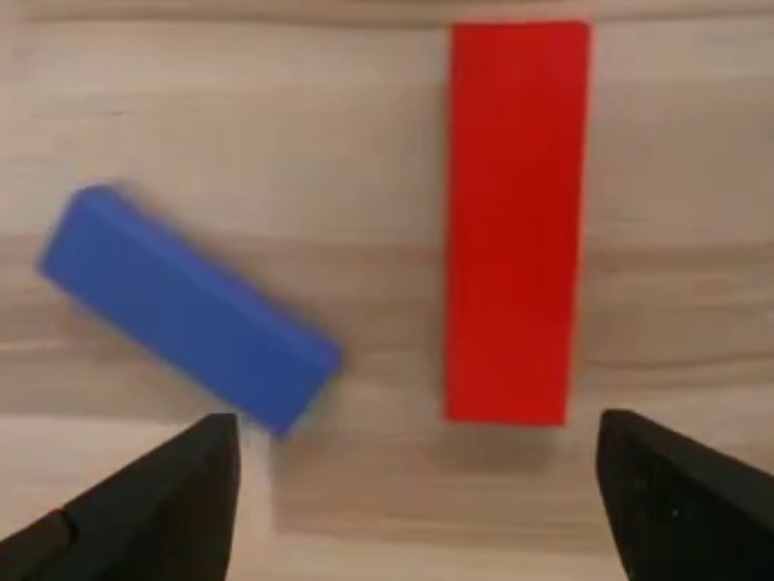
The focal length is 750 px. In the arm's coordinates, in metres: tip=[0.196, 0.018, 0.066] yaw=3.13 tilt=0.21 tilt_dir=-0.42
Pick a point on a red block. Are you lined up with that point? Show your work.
Red block: pixel (513, 221)
Going straight down, the gripper lands at: (459, 315)
Offset right in the image ≈ 0.011 m
Offset up in the image ≈ 0.022 m
Image right, in the arm's axes = (cos(yaw), sin(yaw)) = (cos(3.13), sin(3.13)) = (-1.000, 0.012)
Image up, in the arm's axes = (-sin(yaw), cos(yaw)) = (-0.012, -1.000)
Move = offset right · image right + offset up · image up = 0.011 · (-1.000, 0.012) + 0.022 · (-0.012, -1.000) = (-0.011, -0.022) m
Target = tip + move = (0.196, 0.018) + (-0.011, -0.022) = (0.185, -0.004) m
Distance to move = √((-0.011)² + (-0.022)²) = 0.025 m
Lined up (within 0.02 m)? 0.025 ≥ 0.02, so no
